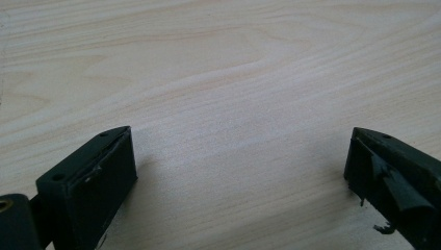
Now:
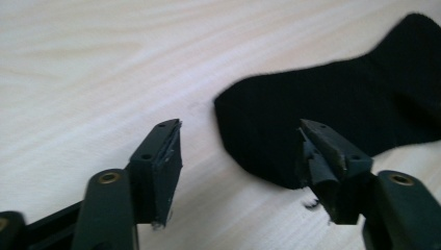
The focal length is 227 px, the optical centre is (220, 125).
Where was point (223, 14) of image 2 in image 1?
out of view
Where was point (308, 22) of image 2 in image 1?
out of view
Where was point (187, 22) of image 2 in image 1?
out of view
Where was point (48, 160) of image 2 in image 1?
[382, 99]
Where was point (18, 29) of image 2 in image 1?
out of view
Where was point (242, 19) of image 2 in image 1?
out of view
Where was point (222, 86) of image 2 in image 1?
out of view
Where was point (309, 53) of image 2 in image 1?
out of view
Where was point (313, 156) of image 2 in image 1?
on the gripper
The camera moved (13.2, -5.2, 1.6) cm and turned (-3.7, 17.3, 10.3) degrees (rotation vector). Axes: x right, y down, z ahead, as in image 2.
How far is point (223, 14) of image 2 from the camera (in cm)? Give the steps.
Same point in image 1: out of view, so can't triangulate
Depth by eye ≈ 18.9 cm
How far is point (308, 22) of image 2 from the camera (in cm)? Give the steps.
Same point in image 1: out of view, so can't triangulate
Depth by eye ≈ 20.7 cm
